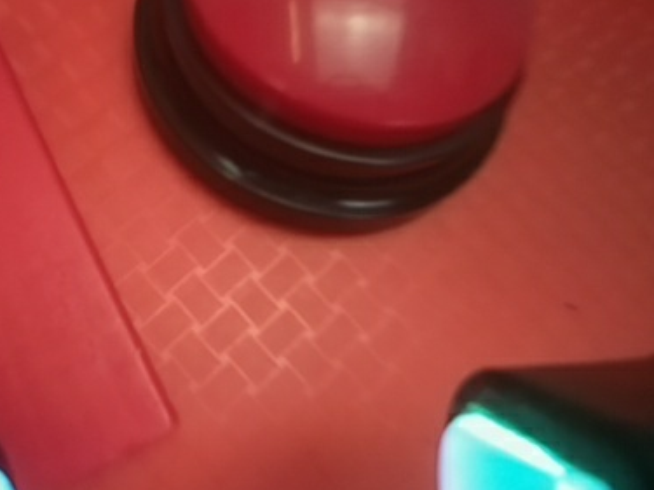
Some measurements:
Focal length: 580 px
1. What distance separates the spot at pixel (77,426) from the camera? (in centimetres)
The camera is 9.3cm from the spot at pixel (77,426).
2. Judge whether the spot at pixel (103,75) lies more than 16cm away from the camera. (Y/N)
N
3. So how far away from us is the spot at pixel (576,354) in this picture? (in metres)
Maybe 0.137m.
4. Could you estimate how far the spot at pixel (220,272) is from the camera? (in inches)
The camera is 4.6in from the spot at pixel (220,272).
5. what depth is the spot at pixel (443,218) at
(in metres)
The camera is 0.137m from the spot at pixel (443,218).
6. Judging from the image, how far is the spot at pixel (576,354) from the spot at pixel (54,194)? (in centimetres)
Looks like 11.8cm.
